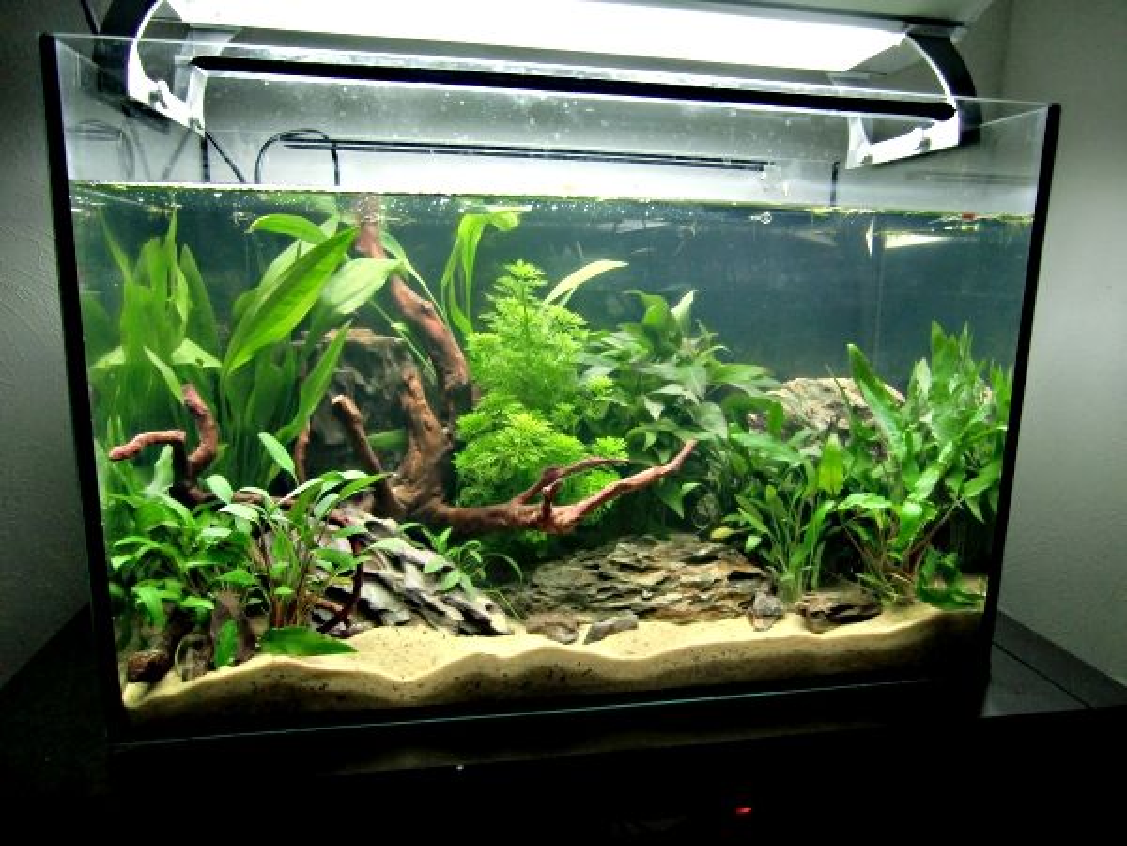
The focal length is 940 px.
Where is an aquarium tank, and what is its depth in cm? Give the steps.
Location: (532, 382)
Endpoints: (74, 375), (1020, 390)
Apparent size = √((1020 - 74)² + (390 - 375)²) = 946 px
Real size ≈ 58.5 cm
Depth = focal length × real size / apparent size = 940 × 58.5 / 946 = 58.1 cm
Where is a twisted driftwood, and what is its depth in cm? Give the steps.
Location: (414, 469)
Endpoints: (109, 452), (679, 469)
Apparent size = √((679 - 109)² + (469 - 452)²) = 570 px
Real size ≈ 36.0 cm
Depth = focal length × real size / apparent size = 940 × 36.0 / 570 = 59.4 cm
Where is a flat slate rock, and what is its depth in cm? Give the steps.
Location: (647, 581)
Endpoints: (509, 595), (769, 576)
Apparent size = √((769 - 509)² + (595 - 576)²) = 261 px
Real size ≈ 16.2 cm
Depth = focal length × real size / apparent size = 940 × 16.2 / 261 = 58.3 cm
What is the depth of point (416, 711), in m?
0.53
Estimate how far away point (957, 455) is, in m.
0.58
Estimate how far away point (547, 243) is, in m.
0.57
